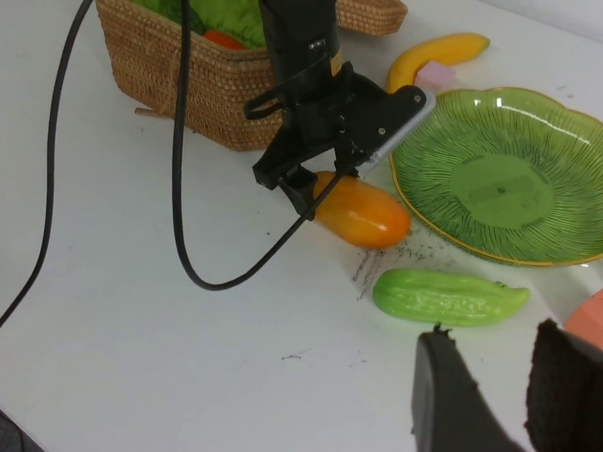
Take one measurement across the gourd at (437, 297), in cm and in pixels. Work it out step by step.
True size ≈ 12.4 cm
Opposite edges: (373, 288), (519, 309)
Size in the image = √((519 − 373)² + (309 − 288)²) = 148 px
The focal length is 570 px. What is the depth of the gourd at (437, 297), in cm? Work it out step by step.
Distance from the camera = focal length × true size ÷ size in the image = 570 × 12.4 ÷ 148 = 47.8 cm
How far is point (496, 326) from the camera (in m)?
0.515
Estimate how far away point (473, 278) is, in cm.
49.5
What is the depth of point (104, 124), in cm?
69.7
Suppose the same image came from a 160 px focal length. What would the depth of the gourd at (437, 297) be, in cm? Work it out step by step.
Distance from the camera = focal length × true size ÷ size in the image = 160 × 12.4 ÷ 148 = 13.4 cm
